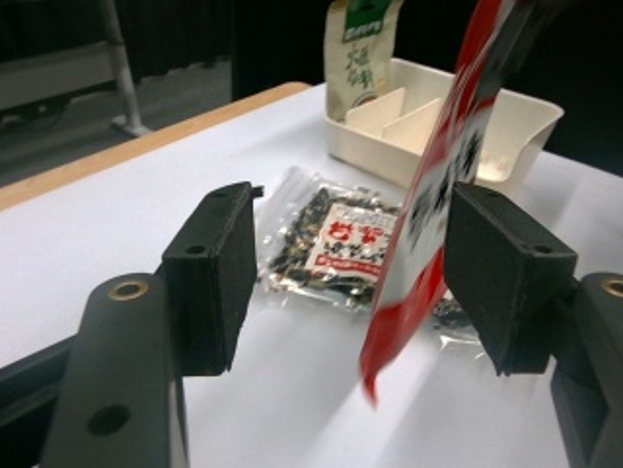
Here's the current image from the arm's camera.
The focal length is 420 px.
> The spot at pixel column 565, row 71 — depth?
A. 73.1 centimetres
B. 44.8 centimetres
A
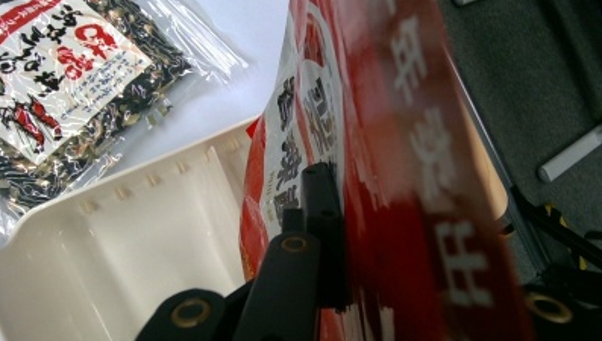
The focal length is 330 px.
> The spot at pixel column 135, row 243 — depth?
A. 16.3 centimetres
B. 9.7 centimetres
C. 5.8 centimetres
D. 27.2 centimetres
D
